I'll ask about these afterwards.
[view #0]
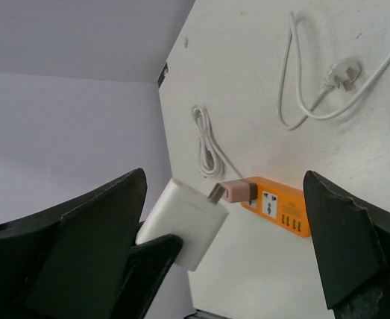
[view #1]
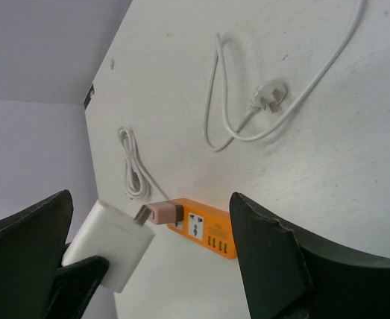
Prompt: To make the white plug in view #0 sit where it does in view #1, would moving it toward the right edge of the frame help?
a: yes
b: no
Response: b

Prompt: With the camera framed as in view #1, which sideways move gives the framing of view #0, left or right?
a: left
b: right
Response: a

